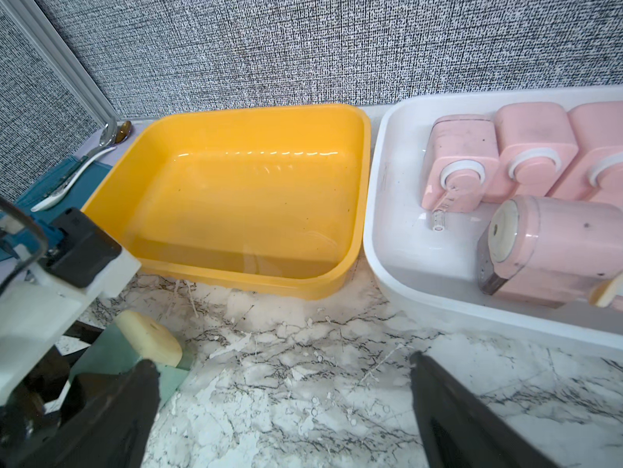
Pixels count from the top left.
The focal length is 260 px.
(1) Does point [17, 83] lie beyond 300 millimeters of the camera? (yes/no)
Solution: Yes.
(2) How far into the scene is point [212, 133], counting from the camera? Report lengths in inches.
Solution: 16.4 inches.
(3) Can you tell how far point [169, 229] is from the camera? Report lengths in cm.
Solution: 37.5 centimeters.
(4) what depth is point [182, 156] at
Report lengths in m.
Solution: 0.449 meters.
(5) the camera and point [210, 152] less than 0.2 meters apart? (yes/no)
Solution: No.
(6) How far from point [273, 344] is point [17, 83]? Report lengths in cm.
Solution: 70.7 centimeters.
